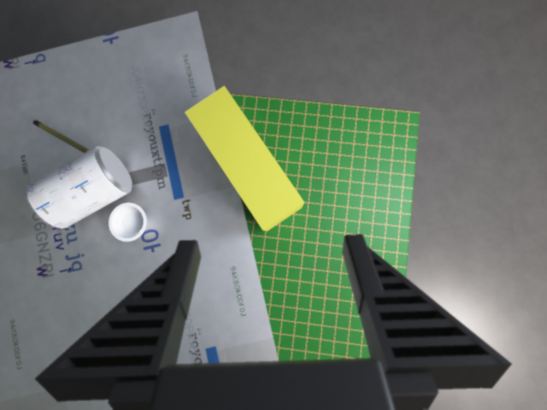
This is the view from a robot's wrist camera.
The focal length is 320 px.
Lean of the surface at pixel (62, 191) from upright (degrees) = 76
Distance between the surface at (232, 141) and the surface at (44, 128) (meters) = 0.315
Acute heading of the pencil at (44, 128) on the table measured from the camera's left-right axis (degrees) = 29
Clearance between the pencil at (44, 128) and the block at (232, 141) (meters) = 0.162
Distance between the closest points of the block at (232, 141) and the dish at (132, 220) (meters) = 0.131
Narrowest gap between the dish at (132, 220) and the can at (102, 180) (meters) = 0.009
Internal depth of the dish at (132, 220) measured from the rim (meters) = 0.015
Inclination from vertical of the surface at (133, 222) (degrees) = 90
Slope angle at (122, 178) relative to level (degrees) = 90
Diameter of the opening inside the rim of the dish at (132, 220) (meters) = 0.047
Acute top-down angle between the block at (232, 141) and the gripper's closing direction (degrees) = 58
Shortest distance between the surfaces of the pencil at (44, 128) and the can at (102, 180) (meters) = 0.018
